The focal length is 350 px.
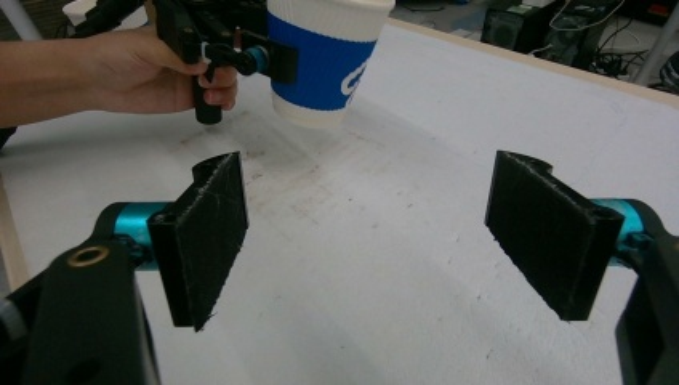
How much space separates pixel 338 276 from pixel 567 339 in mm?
127

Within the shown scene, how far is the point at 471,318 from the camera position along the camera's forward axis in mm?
191

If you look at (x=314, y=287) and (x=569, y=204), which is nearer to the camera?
(x=569, y=204)

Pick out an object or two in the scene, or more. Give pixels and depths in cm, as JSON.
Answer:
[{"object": "held cup", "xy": [321, 64], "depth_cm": 21.9}]

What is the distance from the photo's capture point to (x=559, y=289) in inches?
3.11

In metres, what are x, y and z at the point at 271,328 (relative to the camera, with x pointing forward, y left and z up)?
(0.193, 0.037, -0.075)

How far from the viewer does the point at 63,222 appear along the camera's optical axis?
10.33 inches

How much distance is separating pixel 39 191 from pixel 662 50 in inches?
75.26

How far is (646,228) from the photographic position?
2.98 inches

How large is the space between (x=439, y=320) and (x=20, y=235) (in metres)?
0.302

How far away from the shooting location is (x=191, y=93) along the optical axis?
11.98 inches

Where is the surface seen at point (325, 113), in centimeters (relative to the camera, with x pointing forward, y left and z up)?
(24.6, 0.9, 5.6)

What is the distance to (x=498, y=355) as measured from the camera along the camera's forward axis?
176 mm

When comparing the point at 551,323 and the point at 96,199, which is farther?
the point at 96,199

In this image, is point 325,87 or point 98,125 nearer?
point 325,87

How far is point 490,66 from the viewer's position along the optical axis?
0.408 metres

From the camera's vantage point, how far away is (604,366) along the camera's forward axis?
16.9 centimetres

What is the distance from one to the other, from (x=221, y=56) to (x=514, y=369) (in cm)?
23.6
